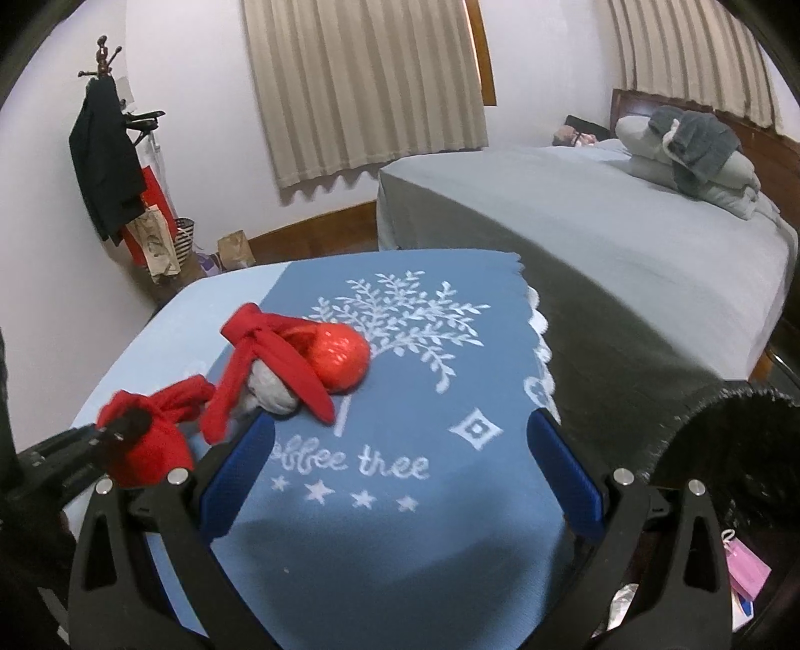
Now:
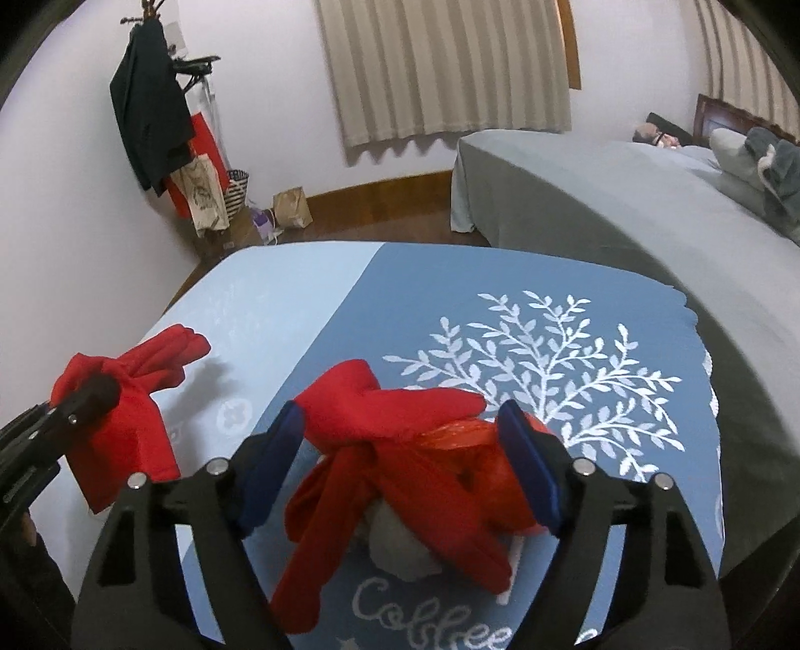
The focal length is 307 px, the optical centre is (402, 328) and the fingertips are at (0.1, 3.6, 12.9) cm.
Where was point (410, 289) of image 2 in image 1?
[303, 285]
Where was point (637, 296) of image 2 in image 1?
[472, 263]
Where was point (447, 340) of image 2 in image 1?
[320, 308]
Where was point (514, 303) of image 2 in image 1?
[367, 282]
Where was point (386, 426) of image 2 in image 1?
[262, 323]
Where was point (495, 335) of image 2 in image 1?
[351, 301]
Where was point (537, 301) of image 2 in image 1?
[383, 278]
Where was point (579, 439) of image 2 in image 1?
[393, 345]
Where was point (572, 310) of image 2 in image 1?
[408, 279]
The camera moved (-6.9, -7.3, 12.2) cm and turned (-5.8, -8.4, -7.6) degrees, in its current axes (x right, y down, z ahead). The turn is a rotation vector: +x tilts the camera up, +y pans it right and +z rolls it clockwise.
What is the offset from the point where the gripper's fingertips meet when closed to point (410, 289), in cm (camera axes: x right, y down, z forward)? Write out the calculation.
In image 1: (303, 285)
Lens distortion: too large to triangulate
Depth by eye ≈ 26.6 cm
Right of the camera = (x − centre x) × depth / focal length = (410 − 402) × 26.6 / 307 = 0.7 cm
Down from the camera = (y − centre y) × depth / focal length = (289 − 328) × 26.6 / 307 = -3.4 cm
Offset = (right, down, depth) − fingertips = (0.7, -3.4, 26.6) − (0.1, 3.6, 12.9) = (0.6, -7.0, 13.7) cm
Is that point where the fingertips would close? no
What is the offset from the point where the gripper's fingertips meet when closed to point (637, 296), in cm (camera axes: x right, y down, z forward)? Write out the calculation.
In image 1: (472, 263)
Lens distortion: too large to triangulate
Depth by eye ≈ 21.8 cm
Right of the camera ≈ 21.5 cm
Down from the camera ≈ -2.9 cm
Offset = (right, down, depth) − fingertips = (21.5, -2.9, 21.8) − (0.1, 3.6, 12.9) = (21.4, -6.5, 8.9) cm
Is that point where the fingertips would close? no
